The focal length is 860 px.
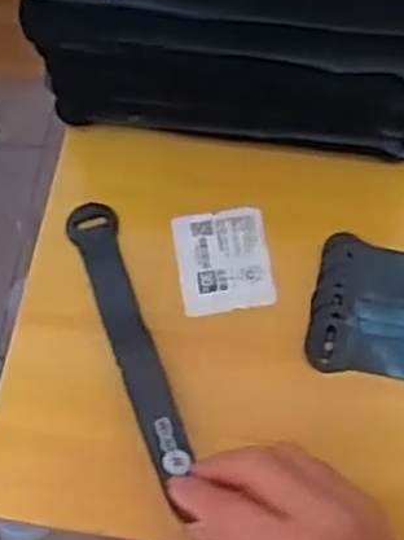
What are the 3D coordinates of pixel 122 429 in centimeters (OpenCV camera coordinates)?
(-4.1, 8.1, 43.3)

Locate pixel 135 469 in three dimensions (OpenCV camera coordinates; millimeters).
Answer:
(-34, 101, 425)

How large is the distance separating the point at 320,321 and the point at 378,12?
147 millimetres

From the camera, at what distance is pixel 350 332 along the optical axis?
1.427ft

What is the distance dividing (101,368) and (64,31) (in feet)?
0.539

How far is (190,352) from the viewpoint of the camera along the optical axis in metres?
0.440

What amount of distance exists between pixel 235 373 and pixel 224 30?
164mm

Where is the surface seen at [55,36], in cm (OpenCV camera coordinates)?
(-7.0, -11.0, 43.4)

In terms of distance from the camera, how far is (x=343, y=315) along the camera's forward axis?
0.436m

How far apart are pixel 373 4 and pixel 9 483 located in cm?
28.6

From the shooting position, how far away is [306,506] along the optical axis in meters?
0.339

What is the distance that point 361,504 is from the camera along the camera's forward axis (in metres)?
0.347

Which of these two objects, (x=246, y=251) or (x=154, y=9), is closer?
(x=154, y=9)

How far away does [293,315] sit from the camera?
1.468 feet

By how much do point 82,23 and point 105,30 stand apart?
0.036ft

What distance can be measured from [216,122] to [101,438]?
180 mm

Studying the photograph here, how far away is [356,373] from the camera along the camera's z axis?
43.1 centimetres

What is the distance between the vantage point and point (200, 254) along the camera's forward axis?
1.529 ft

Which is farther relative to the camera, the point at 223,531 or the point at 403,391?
the point at 403,391

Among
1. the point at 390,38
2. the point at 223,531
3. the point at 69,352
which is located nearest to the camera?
the point at 223,531

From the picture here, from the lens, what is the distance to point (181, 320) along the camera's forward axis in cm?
44.9

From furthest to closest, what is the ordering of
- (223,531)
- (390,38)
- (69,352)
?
1. (69,352)
2. (390,38)
3. (223,531)

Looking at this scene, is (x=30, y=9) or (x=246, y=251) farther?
(x=246, y=251)
